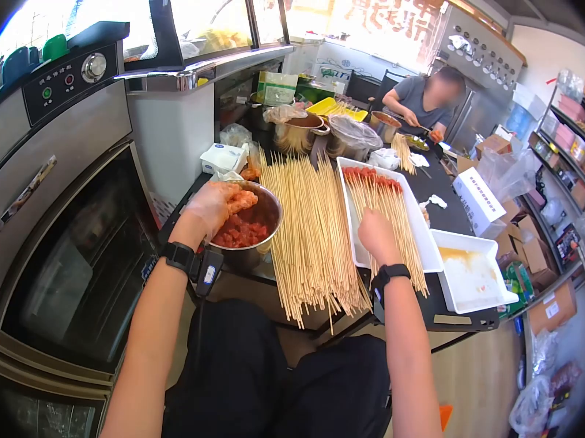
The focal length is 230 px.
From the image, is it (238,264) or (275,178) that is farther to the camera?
(275,178)

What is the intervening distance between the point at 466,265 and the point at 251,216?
2.094 ft

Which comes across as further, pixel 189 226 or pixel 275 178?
pixel 275 178

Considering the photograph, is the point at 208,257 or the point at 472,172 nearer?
the point at 208,257

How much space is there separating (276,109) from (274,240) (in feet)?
1.48

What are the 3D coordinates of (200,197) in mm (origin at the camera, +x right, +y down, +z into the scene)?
(-136, -32, 314)

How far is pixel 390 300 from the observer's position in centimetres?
31.7

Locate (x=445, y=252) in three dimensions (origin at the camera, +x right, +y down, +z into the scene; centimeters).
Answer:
(45.4, 9.9, 55.2)

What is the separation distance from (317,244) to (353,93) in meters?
2.16

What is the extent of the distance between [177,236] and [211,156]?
1.125 feet

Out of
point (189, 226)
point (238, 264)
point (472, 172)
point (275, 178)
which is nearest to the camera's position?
point (189, 226)

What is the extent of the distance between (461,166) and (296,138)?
1.00m

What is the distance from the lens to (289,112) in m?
0.62

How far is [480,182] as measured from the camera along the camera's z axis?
0.87 metres

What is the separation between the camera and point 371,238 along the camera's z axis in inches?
15.59

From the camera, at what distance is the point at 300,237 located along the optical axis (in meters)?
0.48

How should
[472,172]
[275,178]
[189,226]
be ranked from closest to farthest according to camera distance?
[189,226] → [275,178] → [472,172]

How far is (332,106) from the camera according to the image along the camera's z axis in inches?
42.03

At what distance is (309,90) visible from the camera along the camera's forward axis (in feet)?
3.61

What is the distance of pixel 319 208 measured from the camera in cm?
54.6

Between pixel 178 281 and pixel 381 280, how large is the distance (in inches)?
12.44

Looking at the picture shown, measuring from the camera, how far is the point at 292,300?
0.39 m

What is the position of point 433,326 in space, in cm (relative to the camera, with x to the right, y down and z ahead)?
(32.5, 24.9, 40.1)
